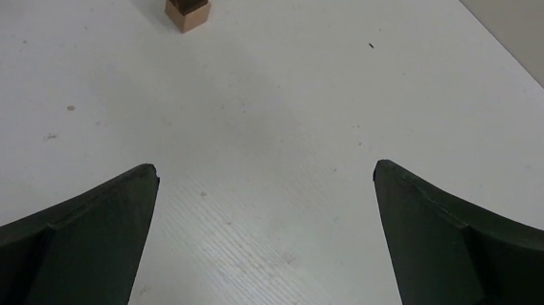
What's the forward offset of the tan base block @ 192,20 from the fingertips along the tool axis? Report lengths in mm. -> About 223 mm along the axis.
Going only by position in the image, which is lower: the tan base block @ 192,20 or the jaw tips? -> In the image, the jaw tips appear lower than the tan base block @ 192,20.
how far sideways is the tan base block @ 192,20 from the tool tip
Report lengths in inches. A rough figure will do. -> About 3 in left, I think.
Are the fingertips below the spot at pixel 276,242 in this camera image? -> No.
